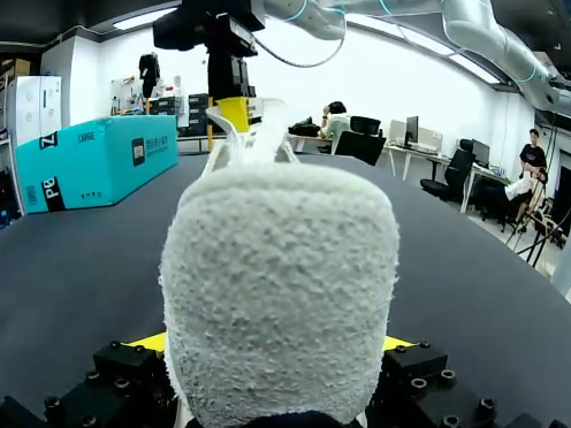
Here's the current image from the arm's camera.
Input: Verify: the surface at column 66, row 259 has smaller depth from the camera than the surface at column 246, row 299.
Output: No
Input: Verify: the surface at column 62, row 222 has smaller depth from the camera than the surface at column 250, row 392.
Output: No
Input: Verify: the surface at column 439, row 335 has smaller depth from the camera than the surface at column 145, row 55.
Output: Yes
Input: Estimate depth: the surface at column 248, row 216.
Output: 1.8 inches
Input: What's the distance between the surface at column 250, row 392 and the surface at column 248, row 216?
Output: 1.6 inches
